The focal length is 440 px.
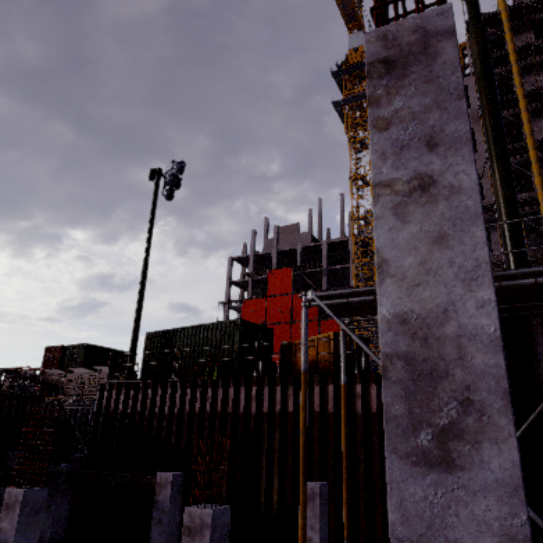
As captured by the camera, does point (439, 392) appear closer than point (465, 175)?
Yes

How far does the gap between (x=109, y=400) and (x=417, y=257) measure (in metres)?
19.9

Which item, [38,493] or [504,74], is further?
[504,74]

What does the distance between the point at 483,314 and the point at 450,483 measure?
0.81m

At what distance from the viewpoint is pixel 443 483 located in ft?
6.71

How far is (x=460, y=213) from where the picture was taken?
2399mm

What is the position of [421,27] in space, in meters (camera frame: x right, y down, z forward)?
(1.02, -1.65, 2.91)

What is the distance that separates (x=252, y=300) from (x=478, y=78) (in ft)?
185

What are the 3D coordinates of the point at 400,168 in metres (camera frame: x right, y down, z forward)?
(0.79, -0.63, 2.66)

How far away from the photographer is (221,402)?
17.1 metres

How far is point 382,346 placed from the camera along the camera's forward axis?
93.6 inches

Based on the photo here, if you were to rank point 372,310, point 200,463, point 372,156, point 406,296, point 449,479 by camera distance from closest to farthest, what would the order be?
1. point 449,479
2. point 406,296
3. point 372,156
4. point 372,310
5. point 200,463

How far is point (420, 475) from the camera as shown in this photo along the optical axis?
82.9 inches

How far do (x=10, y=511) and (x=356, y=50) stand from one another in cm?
5900

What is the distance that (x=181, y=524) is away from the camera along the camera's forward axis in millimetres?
16403

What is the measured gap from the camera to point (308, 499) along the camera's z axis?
1207 centimetres

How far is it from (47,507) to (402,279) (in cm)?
1826

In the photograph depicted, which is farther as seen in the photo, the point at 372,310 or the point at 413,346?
the point at 372,310

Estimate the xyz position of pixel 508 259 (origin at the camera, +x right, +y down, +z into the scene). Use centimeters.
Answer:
(388, -21, 704)

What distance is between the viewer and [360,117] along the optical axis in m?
56.3

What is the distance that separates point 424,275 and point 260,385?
48.9 ft

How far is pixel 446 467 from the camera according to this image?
2.06 meters

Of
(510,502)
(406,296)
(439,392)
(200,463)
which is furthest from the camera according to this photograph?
(200,463)
